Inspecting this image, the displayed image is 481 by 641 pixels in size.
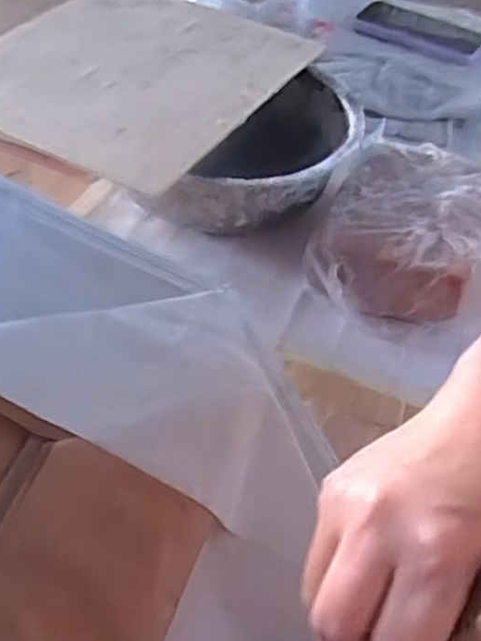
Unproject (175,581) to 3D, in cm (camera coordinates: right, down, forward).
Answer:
(-3.0, 12.0, 30.2)

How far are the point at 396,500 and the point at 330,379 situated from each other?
239 mm

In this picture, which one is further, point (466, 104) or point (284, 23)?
point (284, 23)

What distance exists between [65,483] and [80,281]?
12.9 cm

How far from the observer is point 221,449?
0.340 meters

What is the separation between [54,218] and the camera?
411mm

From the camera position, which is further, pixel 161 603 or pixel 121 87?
pixel 121 87

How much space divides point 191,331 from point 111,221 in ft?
0.734

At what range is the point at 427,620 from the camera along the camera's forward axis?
8.43 inches

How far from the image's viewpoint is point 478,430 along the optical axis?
249 mm

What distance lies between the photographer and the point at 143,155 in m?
0.481

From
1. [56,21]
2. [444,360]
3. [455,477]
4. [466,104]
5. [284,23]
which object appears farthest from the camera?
[284,23]

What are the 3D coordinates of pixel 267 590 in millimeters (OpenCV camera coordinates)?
(13, 129, 317)

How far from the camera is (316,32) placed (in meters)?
0.772

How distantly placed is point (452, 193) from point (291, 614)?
1.092 ft

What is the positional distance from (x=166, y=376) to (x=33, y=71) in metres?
0.330

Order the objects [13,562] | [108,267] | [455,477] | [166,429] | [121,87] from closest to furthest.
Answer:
[455,477], [13,562], [166,429], [108,267], [121,87]

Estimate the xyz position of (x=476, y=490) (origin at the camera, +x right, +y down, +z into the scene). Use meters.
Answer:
(0.079, 0.058, 0.230)

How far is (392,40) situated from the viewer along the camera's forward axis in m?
0.816

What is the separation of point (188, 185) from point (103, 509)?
0.259 metres

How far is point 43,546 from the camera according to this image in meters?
0.284

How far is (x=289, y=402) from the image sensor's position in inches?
15.01

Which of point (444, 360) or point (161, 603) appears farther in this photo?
point (444, 360)
